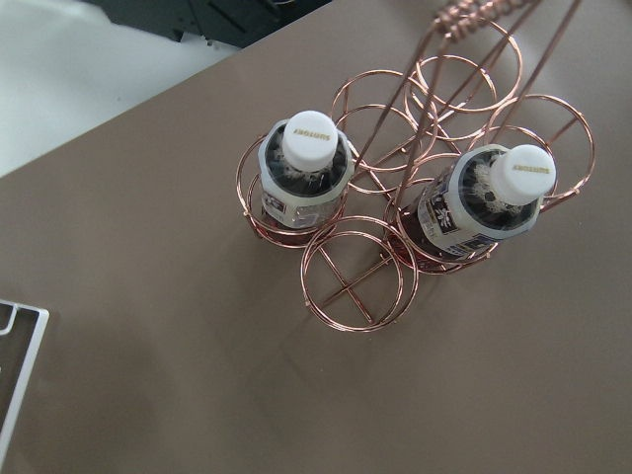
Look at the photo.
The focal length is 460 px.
Report the depth value at pixel [508, 365]. Report lengths in millimetres.

about 435 mm

Distance of pixel [106, 434] from the lens? Report lengths in millimetres.

about 393 mm

What depth does the camera see pixel [585, 221] at? Report lengths in millimetres.

about 471 mm

Please report the distance between the lens and pixel [228, 256]. Report lengths in millimetres.

about 430 mm

How far into the scene is pixel [559, 253], counting from the camera? Report lengths in millimetres.

about 462 mm

Estimate depth: pixel [13, 313]. Report lengths in millimetres.

about 392 mm

Distance, pixel [508, 365] to pixel [13, 313]? Report lengths in millimetres.

about 447 mm

Find the distance between pixel [228, 256] and pixel [151, 212]. Report lengths in millimetres.

about 83 mm

